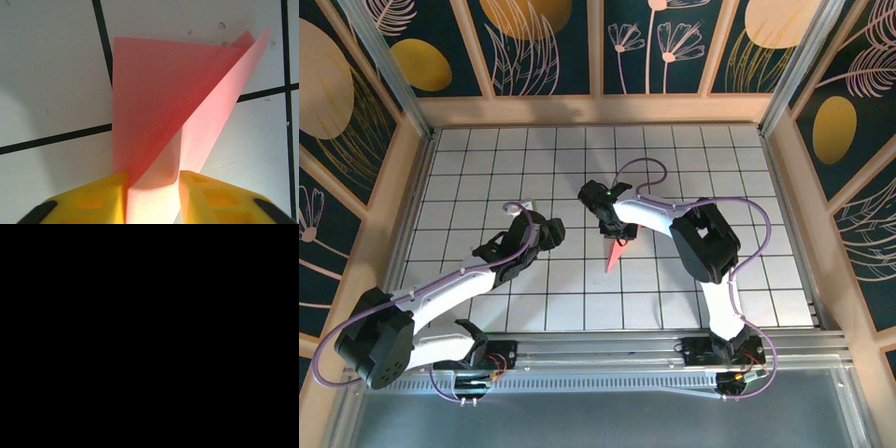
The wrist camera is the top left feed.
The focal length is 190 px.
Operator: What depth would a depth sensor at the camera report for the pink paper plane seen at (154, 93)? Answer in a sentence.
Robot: In this image, the depth of the pink paper plane seen at (154, 93) is roughly 9.6 centimetres.
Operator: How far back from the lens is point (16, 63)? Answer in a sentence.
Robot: The camera's distance to point (16, 63) comes out to 8.9 centimetres.
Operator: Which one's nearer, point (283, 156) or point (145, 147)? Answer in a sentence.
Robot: In the comparison between point (283, 156) and point (145, 147), the closer to the camera is point (145, 147).
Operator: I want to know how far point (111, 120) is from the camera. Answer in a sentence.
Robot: The camera sees point (111, 120) at a depth of 10.0 centimetres.
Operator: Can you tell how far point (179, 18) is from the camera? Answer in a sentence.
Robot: Relative to the camera, point (179, 18) sits at a depth of 9.5 centimetres.
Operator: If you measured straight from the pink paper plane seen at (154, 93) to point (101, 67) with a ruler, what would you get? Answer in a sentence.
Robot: The estimated distance from point (101, 67) to the pink paper plane seen at (154, 93) is 3.0 centimetres.
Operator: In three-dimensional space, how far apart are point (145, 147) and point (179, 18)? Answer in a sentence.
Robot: The 3D distance between point (145, 147) and point (179, 18) comes to 7.0 centimetres.
